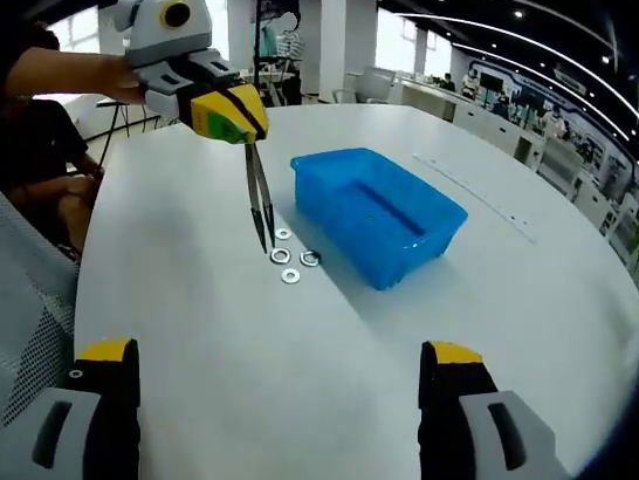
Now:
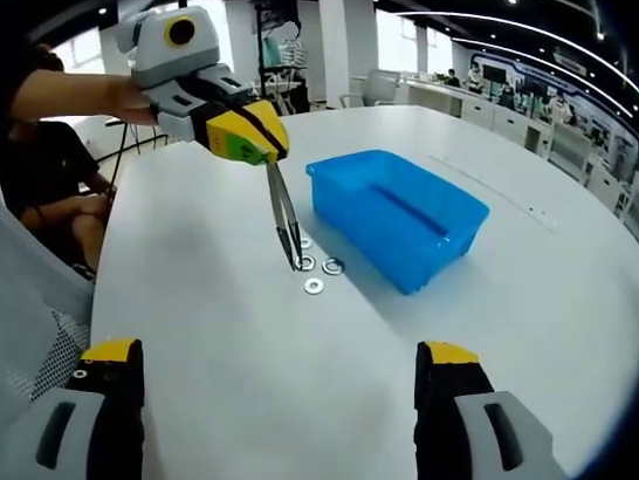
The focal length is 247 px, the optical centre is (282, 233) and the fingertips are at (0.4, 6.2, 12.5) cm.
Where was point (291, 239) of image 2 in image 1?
[265, 221]
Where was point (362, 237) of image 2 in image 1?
[341, 232]
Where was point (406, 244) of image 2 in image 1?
[383, 241]
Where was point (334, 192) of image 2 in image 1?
[316, 187]
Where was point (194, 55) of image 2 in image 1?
[187, 38]
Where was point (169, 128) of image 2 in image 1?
[155, 106]
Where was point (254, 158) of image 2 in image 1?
[233, 137]
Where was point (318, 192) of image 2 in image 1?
[301, 186]
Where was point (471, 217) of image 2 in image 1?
[449, 220]
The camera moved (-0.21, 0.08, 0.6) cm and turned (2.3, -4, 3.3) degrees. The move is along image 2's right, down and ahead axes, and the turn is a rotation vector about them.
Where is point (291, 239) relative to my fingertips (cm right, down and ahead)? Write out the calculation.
In image 1: (265, 221)
Lens distortion: small
With the camera's turn undone = (265, 221) rotated by (-2.3, 4, -3.3) degrees = (282, 231)
Parallax in x = 282 - 291 = -9 px, too small to triangulate
Depth ~ 18.8 cm
Right of the camera = (x - centre x) * depth / focal length = (291 - 282) * 18.8 / 247 = 0.7 cm
Down from the camera = (y - centre y) * depth / focal length = (239 - 233) * 18.8 / 247 = 0.5 cm
Offset = (right, down, depth) - fingertips = (0.7, 0.5, 18.8) - (0.4, 6.2, 12.5) = (0.3, -5.7, 6.3) cm
Would the fingertips close on that exact spot? no
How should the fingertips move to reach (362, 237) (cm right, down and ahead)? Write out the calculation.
In image 1: (341, 232)
Lens distortion: small
With the camera's turn undone = (341, 232) rotated by (-2.3, 4, -3.3) degrees = (360, 238)
Parallax in x = 360 - 362 = -2 px, too small to triangulate
Depth ~ 21.3 cm
Right of the camera ~ 7.1 cm
Down from the camera ~ 0.4 cm
Offset = (right, down, depth) - fingertips = (7.1, 0.4, 21.3) - (0.4, 6.2, 12.5) = (6.7, -5.8, 8.8) cm
Would the fingertips close on that exact spot? no
